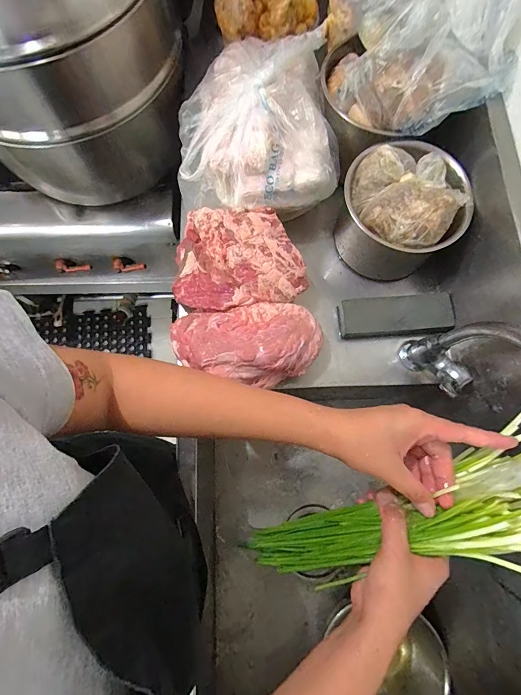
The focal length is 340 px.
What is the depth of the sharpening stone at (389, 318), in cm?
47.3
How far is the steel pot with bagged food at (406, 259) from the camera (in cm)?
45.1
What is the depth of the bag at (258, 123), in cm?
44.8
